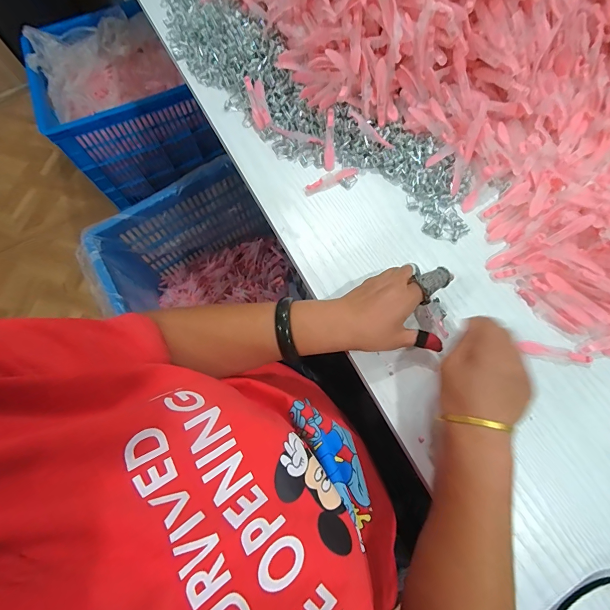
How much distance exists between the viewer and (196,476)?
0.774ft

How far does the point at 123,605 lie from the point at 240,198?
0.988m

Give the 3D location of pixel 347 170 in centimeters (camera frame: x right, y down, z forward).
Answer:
(6.0, -18.9, 47.4)

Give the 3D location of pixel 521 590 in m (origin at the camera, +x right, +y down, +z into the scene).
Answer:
(0.199, 0.262, 0.310)

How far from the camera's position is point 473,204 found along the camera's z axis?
44.6 centimetres

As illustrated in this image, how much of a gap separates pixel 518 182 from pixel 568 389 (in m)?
0.264

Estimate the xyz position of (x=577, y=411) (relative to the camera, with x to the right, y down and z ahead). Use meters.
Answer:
(0.289, 0.113, 0.357)

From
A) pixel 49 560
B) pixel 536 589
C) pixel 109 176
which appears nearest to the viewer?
pixel 49 560

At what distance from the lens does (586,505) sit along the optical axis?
1.065 feet

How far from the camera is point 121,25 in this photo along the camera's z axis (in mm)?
1141

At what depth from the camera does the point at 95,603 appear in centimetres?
16.3

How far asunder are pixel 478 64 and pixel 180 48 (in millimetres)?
477

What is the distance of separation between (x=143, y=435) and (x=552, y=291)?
0.431 metres

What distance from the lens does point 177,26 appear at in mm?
587

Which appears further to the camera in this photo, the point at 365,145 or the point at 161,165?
the point at 161,165

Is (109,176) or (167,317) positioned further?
(109,176)

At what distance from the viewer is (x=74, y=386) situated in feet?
0.700

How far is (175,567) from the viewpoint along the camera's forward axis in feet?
0.654

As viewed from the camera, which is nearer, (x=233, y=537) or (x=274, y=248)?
(x=233, y=537)

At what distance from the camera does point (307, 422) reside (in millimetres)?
351

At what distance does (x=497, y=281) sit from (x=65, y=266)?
1.621 m

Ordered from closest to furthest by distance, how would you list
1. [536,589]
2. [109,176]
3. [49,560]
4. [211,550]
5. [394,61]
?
[49,560]
[211,550]
[536,589]
[394,61]
[109,176]

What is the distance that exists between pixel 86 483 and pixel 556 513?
40.5 cm
